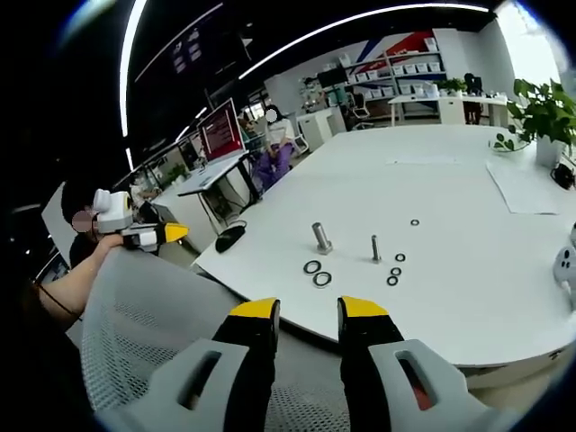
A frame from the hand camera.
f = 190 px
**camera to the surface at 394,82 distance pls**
3683 mm from the camera.

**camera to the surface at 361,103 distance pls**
4003 mm from the camera.

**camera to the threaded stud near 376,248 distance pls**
298 mm from the camera.

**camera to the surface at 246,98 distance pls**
4575 mm from the camera.

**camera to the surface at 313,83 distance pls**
4358 mm from the camera.

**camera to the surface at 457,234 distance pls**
279 mm from the camera.

